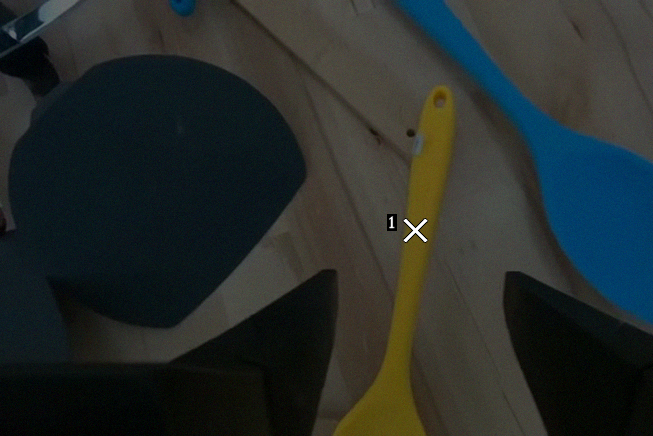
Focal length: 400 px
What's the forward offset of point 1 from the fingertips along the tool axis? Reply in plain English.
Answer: Looks like 2.5 in.
